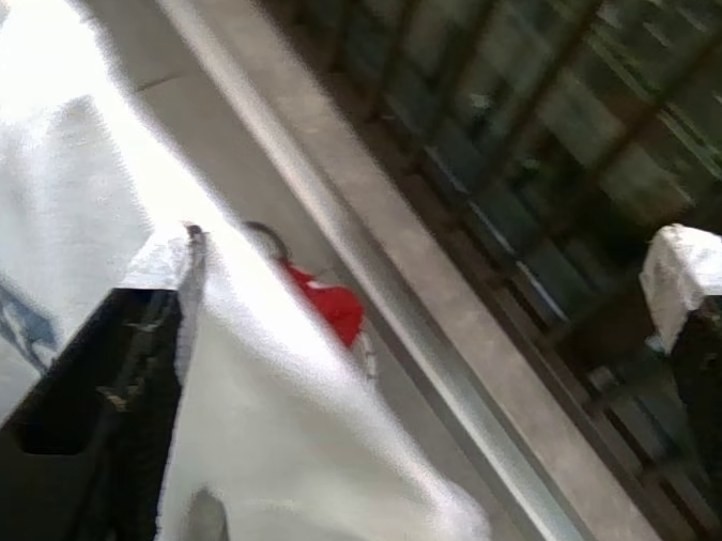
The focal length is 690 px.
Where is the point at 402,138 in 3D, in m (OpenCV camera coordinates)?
(0.078, -0.242, 1.270)

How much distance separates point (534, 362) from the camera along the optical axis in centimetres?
109.2

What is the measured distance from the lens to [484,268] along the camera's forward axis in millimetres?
1133

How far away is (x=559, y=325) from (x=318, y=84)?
2.195ft

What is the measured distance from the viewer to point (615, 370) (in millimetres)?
1038

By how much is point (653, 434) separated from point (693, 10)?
1.927 ft

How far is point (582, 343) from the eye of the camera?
1.031m

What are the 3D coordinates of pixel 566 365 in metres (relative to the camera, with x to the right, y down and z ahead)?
(0.320, 0.146, 1.072)

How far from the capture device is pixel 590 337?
3.310ft

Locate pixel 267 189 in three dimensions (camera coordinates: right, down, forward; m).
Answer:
(-0.207, -0.183, 1.568)

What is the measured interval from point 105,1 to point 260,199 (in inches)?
28.03

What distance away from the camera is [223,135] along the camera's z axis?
5.405ft

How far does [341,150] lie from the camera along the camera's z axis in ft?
4.276

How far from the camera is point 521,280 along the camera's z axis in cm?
111.3

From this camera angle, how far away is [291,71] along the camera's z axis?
54.48 inches

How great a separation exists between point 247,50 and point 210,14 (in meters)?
0.120

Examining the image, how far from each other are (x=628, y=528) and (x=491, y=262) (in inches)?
17.62
